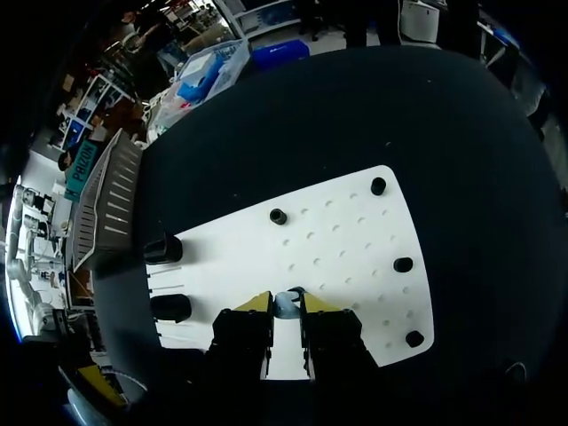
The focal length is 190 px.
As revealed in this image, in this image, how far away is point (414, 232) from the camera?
0.386ft

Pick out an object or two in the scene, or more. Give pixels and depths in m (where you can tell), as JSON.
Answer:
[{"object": "white board", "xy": [341, 249], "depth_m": 0.132}, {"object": "pale earbud", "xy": [286, 305]}]

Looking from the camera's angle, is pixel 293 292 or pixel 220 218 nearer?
pixel 293 292

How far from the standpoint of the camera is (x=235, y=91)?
0.230m

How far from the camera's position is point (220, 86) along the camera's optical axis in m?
0.383

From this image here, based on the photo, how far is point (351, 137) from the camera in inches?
6.22

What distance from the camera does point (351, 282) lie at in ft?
0.409

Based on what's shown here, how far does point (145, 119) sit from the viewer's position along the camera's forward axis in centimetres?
74.0

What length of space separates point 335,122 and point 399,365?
0.775ft

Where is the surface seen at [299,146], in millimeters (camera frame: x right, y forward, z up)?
(11, 172, 74)

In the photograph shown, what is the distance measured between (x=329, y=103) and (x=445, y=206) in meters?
0.159

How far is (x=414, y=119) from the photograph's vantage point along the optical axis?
0.141m

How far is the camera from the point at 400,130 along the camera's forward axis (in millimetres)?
144

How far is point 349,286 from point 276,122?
0.180m

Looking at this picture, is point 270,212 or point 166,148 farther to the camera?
point 166,148

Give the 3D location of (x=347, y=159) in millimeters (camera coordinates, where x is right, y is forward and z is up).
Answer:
(53, 155, 57)

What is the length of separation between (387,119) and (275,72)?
0.601ft

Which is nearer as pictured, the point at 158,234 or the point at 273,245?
the point at 273,245
